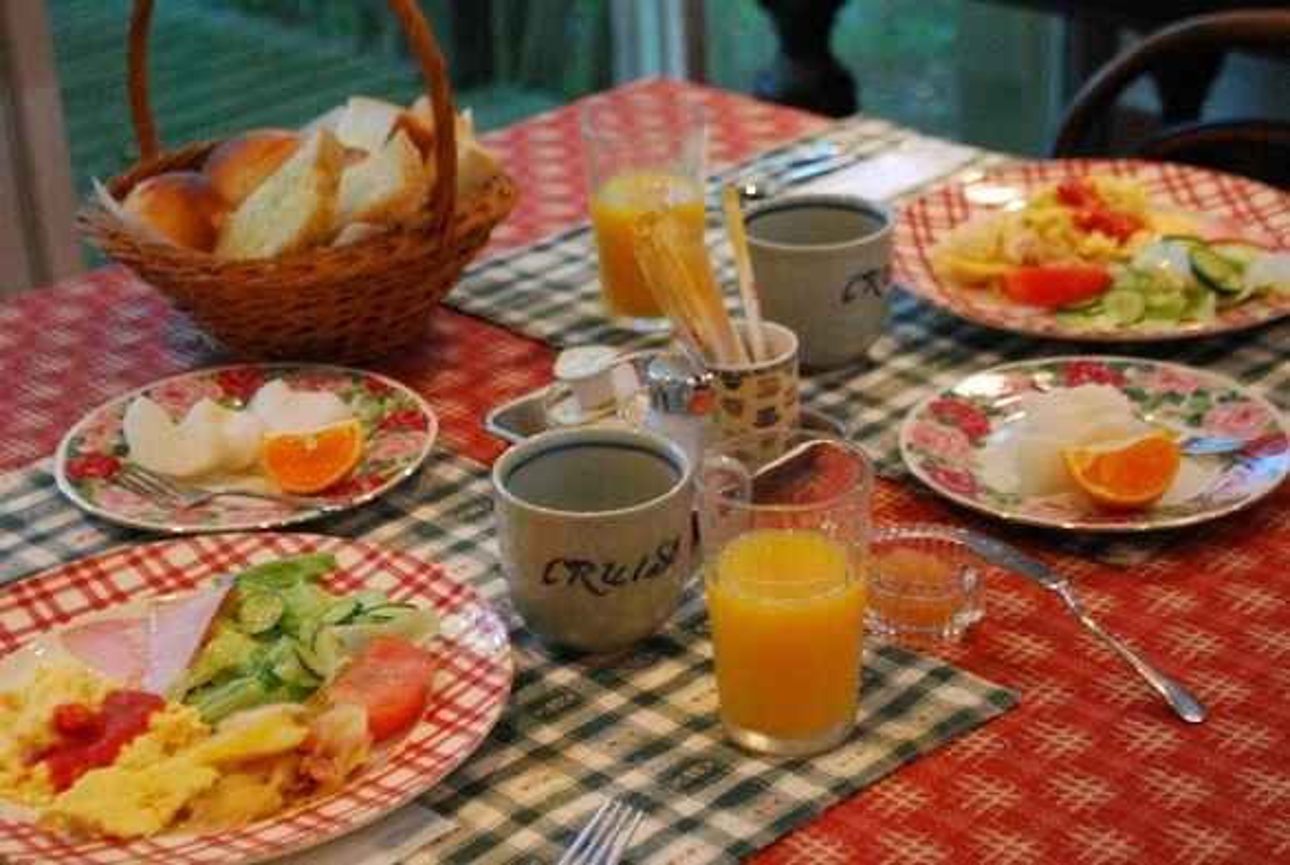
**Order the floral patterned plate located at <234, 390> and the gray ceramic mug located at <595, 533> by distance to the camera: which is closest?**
Closer: the gray ceramic mug

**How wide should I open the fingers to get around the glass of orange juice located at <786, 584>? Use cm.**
About 6.0 centimeters.

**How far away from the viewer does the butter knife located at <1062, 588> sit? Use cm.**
117.8 centimeters, roughly.

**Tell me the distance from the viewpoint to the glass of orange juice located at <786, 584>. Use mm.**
Around 1079 millimeters.

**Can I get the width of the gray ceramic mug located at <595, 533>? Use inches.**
About 3.0 inches across.

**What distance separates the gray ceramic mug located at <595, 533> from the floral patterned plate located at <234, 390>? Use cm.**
They're about 32.3 centimeters apart.

